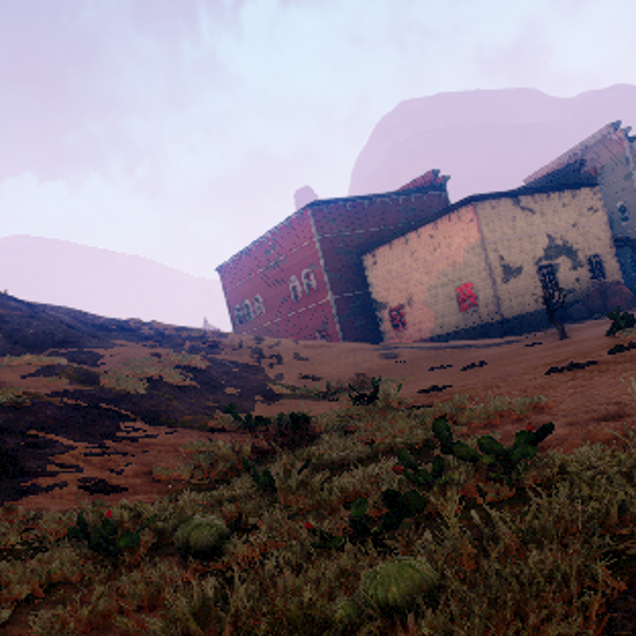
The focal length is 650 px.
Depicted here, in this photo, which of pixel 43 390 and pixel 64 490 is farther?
pixel 43 390

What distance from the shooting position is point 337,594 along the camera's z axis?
2.68 metres

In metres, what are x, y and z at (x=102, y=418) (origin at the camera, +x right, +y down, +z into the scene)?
(-3.50, 1.67, 10.33)

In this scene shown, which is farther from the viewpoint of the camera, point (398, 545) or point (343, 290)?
point (343, 290)

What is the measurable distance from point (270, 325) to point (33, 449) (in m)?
42.4

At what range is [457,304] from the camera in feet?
117

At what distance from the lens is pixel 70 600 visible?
361 centimetres

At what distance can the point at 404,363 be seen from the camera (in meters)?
21.9

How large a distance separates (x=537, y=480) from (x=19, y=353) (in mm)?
17260

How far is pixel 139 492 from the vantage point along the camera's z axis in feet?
21.2

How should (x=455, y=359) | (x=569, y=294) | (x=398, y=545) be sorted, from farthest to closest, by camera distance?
(x=569, y=294) → (x=455, y=359) → (x=398, y=545)

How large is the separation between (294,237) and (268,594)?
139 feet

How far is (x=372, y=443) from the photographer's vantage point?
299 inches

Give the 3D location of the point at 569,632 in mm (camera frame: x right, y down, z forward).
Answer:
(775, 980, 1982)

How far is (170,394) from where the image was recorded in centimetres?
1454

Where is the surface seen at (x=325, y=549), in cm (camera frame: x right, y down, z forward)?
(3, 122, 334)

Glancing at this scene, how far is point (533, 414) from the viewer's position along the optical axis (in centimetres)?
675

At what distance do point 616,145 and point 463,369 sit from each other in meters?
40.8

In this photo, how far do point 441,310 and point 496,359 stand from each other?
19802 millimetres

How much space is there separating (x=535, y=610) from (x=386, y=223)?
145ft

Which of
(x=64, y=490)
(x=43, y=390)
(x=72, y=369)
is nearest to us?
(x=64, y=490)

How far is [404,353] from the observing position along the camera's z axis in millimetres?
24180

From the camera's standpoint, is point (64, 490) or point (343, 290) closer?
point (64, 490)
